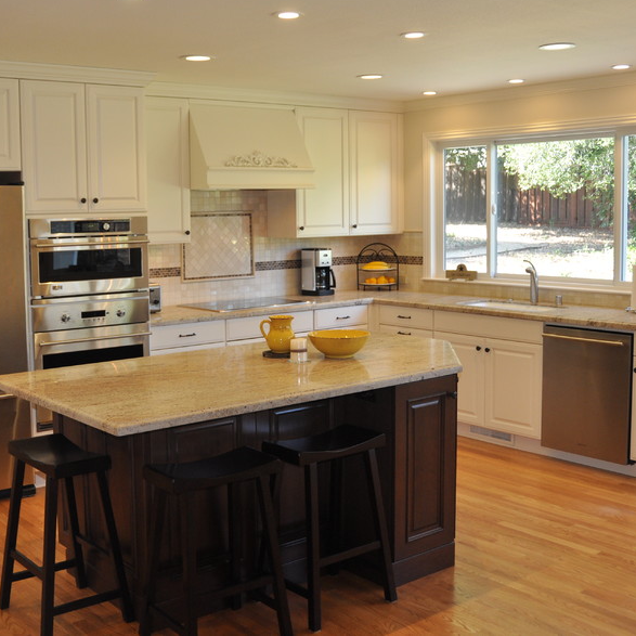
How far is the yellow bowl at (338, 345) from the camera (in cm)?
377.0
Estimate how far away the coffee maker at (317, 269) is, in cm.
653.5
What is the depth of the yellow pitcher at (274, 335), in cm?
387.9
